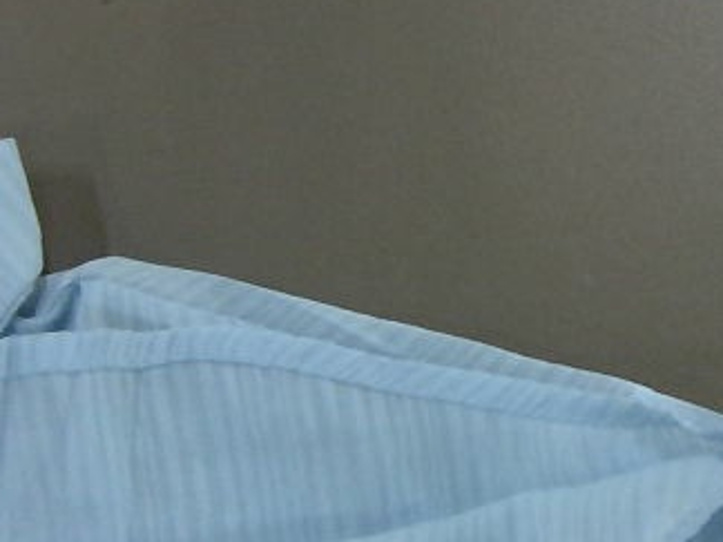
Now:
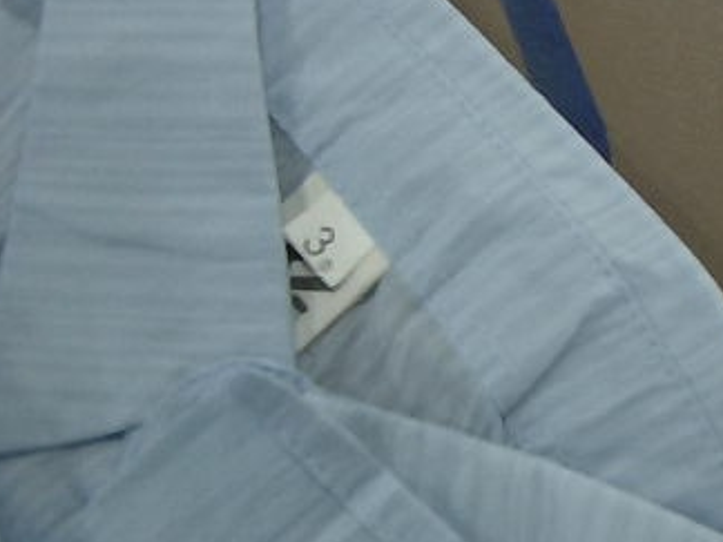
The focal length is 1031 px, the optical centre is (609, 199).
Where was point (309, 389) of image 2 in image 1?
out of view
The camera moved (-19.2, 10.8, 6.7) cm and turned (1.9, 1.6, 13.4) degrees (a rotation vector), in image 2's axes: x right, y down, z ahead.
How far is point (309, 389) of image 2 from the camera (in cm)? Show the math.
Same point in image 1: out of view, so can't triangulate
Depth ≈ 18.0 cm
